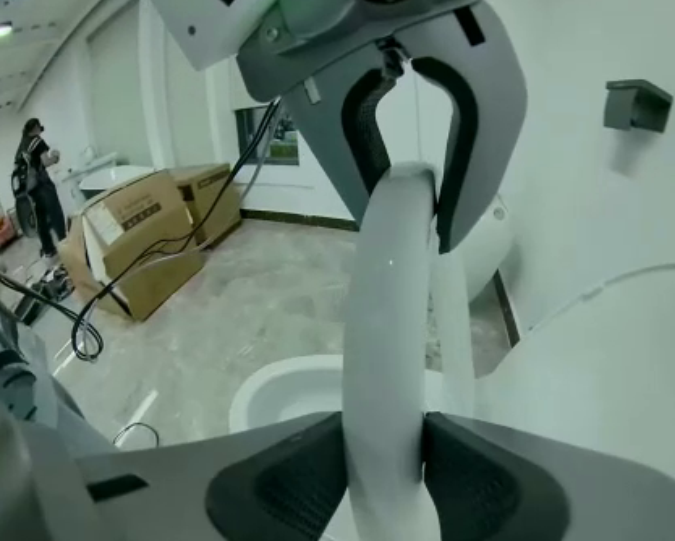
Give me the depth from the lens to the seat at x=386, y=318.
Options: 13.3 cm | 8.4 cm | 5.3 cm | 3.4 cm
8.4 cm

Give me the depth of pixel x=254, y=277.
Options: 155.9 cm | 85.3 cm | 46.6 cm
155.9 cm

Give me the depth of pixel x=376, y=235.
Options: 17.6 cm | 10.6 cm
10.6 cm

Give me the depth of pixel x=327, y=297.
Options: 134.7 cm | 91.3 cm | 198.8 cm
134.7 cm

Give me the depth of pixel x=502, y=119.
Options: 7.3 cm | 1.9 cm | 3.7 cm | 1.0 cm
7.3 cm

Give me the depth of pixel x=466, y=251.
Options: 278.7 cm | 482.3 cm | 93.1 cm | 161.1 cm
93.1 cm

